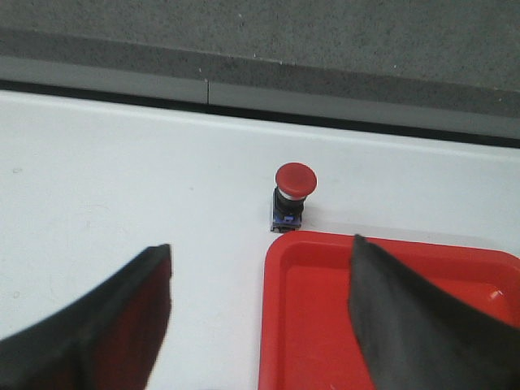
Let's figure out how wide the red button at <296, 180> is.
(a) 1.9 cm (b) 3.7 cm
(b) 3.7 cm
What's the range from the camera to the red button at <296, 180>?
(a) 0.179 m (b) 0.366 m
(b) 0.366 m
